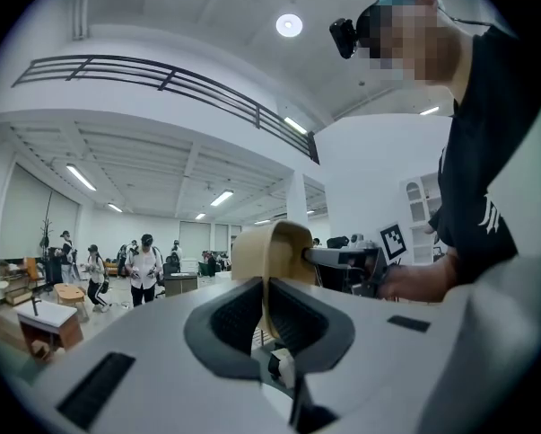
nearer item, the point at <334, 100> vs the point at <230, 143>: The point at <230, 143>
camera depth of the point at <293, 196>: 212 centimetres
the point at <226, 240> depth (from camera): 517 centimetres
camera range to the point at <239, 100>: 189 centimetres
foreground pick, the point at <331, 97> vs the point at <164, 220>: The point at <331, 97>
